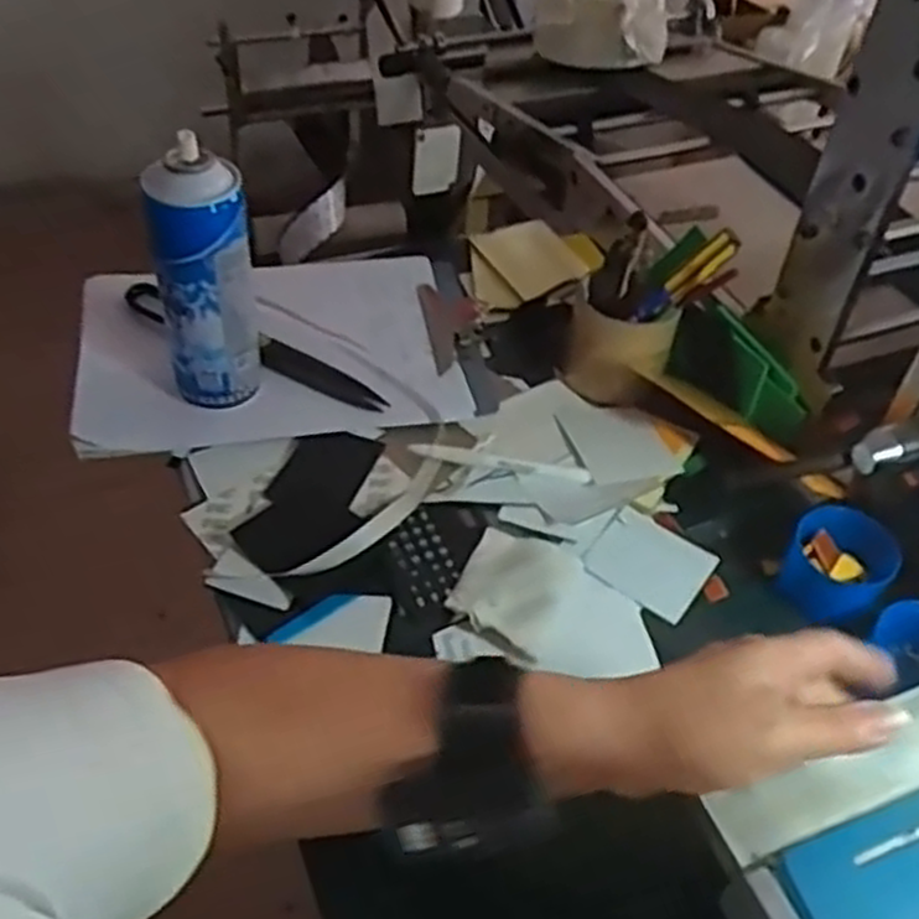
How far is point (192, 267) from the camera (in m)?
0.668
